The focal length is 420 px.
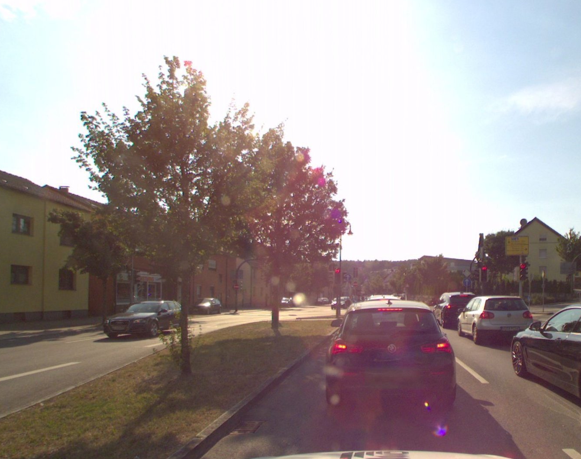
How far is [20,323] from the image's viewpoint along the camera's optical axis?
2526 centimetres

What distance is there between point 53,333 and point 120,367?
14026 mm

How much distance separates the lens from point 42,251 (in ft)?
90.7

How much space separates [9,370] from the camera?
998cm

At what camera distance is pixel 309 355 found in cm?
1013

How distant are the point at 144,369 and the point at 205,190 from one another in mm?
3936

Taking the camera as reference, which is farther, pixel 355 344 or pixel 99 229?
pixel 99 229

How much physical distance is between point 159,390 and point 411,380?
379cm

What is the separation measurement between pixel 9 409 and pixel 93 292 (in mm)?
30047

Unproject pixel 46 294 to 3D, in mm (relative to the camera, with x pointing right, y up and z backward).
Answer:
(-13902, -4028, -27675)

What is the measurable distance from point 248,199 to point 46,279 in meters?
24.3

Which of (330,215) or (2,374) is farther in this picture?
(330,215)

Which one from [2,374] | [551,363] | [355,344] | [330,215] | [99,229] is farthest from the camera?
[99,229]

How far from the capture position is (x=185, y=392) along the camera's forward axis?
631 cm

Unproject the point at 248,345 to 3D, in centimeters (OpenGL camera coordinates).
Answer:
(-114, -338, -1239)

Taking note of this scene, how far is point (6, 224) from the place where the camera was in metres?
25.5

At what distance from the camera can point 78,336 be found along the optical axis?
18708 millimetres

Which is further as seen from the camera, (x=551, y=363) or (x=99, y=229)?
(x=99, y=229)

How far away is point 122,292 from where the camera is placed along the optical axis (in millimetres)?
35332

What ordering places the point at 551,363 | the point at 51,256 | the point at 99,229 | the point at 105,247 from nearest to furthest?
the point at 551,363
the point at 105,247
the point at 99,229
the point at 51,256

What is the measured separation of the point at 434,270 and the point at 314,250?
46.4m

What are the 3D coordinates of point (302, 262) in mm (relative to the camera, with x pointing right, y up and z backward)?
(703, -1457, -18616)

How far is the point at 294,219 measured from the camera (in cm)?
1649
